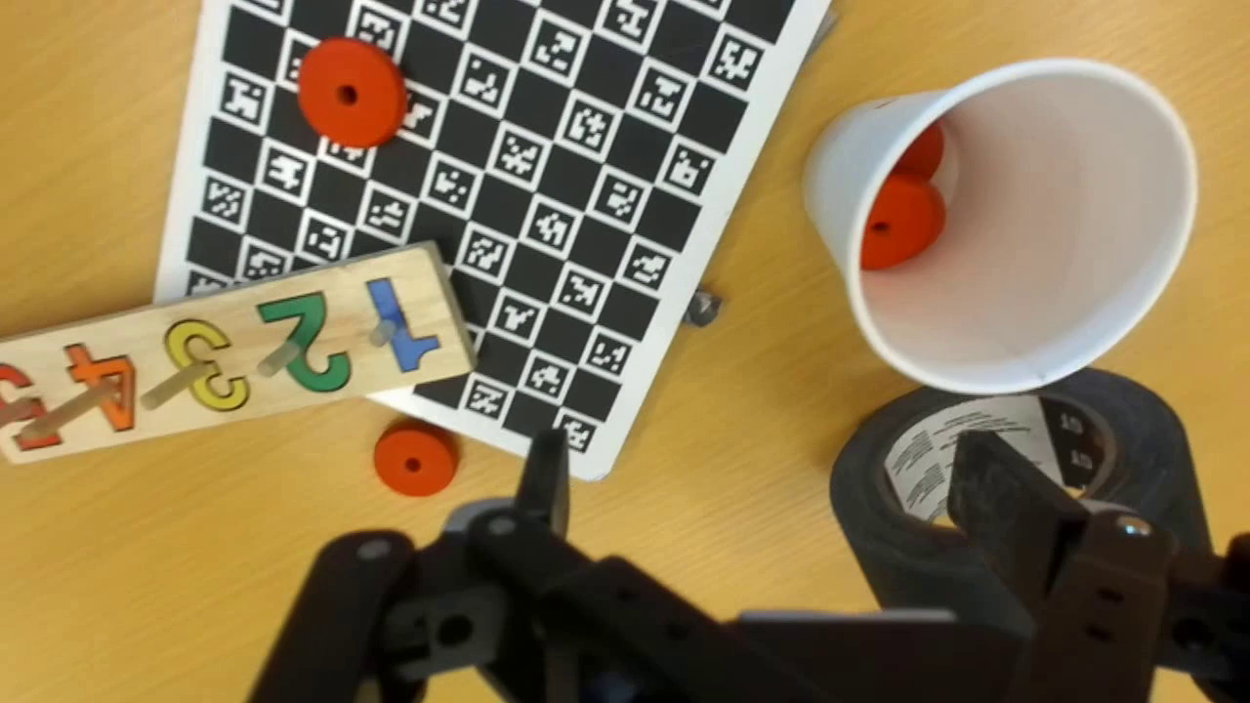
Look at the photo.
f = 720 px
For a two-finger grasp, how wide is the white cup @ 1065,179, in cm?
9.4
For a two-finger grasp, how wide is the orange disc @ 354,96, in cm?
3.7
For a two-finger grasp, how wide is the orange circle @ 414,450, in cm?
3.7
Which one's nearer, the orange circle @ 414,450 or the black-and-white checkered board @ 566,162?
black-and-white checkered board
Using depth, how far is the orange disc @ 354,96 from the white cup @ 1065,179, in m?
0.238
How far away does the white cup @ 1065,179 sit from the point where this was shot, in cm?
22.3
